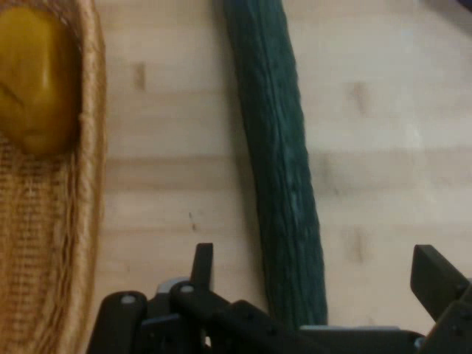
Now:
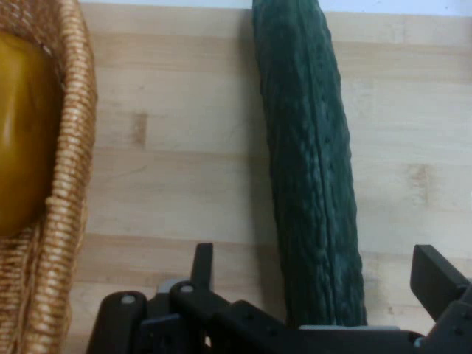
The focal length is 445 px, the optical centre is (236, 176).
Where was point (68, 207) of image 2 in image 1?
[94, 120]
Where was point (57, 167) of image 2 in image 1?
[84, 94]
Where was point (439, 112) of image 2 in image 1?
[371, 41]
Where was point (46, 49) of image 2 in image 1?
[63, 20]
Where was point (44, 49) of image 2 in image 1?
[61, 21]
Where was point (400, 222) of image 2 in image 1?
[342, 128]
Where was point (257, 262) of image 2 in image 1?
[236, 166]
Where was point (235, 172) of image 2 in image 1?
[216, 102]
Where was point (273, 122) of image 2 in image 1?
[238, 58]
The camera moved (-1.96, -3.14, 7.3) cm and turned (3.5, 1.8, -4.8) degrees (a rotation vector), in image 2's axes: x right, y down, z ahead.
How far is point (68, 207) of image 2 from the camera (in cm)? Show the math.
Match in image 1: (94, 120)
Lens distortion: small
Without the rotation = (94, 120) rotated by (-3.5, -1.8, 4.8) degrees = (84, 135)
Shift in y = 135 − 207 = -72 px
Pixels from centre = 135 − 176 = -41 px
Depth = (focal length × move down − pixels from centre × move ahead) / shift = (445 × (-3.14) − (-41) × 7.3) / (-72) = (-1397.3 − (-299.3)) / (-72) = -1098 / (-72) = 15.2 cm
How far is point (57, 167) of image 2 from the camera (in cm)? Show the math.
Match in image 1: (84, 94)
Lens distortion: small
Without the rotation = (84, 94) rotated by (-3.5, -1.8, 4.8) degrees = (76, 108)
Shift in y = 108 − 167 = -59 px
Pixels from centre = 108 − 176 = -68 px
Depth = (focal length × move down − pixels from centre × move ahead) / shift = (445 × (-3.14) − (-68) × 7.3) / (-59) = (-1397.3 − (-496.4)) / (-59) = -900.9 / (-59) = 15.3 cm
